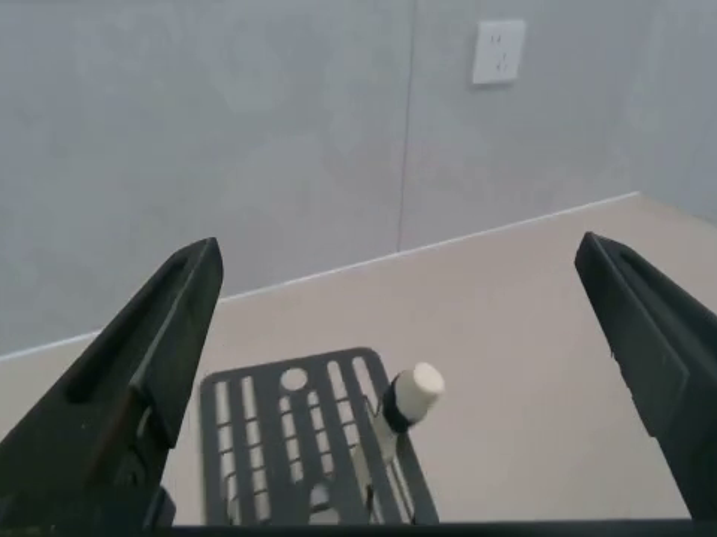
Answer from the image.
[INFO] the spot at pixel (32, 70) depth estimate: 46.5 cm
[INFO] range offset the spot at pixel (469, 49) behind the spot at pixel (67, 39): 20.3 cm
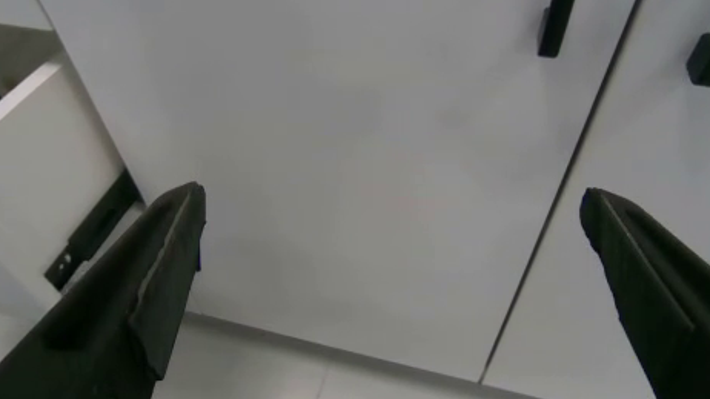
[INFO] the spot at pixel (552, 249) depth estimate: 38.4 cm
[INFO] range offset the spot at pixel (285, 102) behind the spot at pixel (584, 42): 9.0 cm
